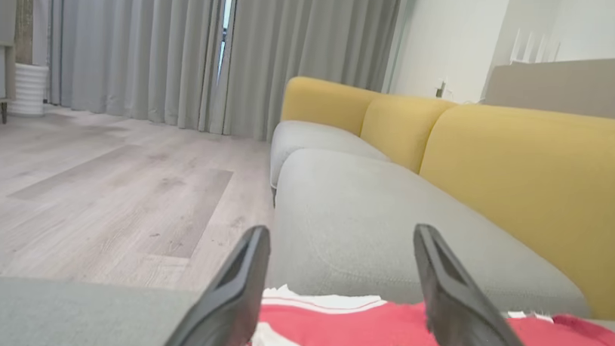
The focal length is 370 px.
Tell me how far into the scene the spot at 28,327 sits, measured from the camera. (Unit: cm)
28.7 cm
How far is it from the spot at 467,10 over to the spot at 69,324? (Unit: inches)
93.7 in
